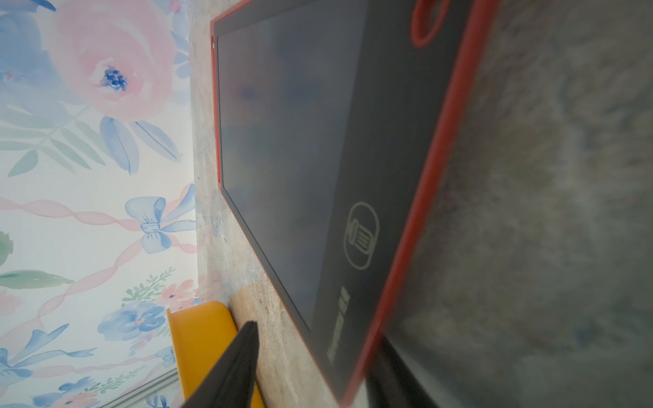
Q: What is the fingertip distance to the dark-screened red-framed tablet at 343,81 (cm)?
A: approximately 9.0 centimeters
